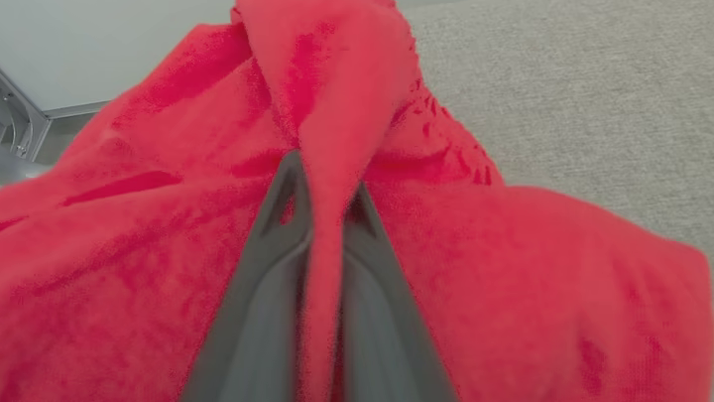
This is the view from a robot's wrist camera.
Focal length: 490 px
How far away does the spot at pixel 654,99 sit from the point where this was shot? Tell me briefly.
Close to 257 mm.
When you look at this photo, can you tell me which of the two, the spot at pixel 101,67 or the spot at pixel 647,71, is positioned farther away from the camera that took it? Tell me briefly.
The spot at pixel 101,67 is deeper.
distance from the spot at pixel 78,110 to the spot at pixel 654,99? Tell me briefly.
Estimated: 719 mm.
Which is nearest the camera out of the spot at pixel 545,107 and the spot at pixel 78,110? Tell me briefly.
The spot at pixel 545,107, by the look of it.
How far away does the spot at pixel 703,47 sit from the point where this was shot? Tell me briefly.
I'd say 277 mm.
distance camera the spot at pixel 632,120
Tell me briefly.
I'd say 251 mm.
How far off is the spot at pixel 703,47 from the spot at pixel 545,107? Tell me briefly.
Estimated: 100 mm.
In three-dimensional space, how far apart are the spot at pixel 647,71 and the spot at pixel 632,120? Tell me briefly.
That's roughly 41 mm.
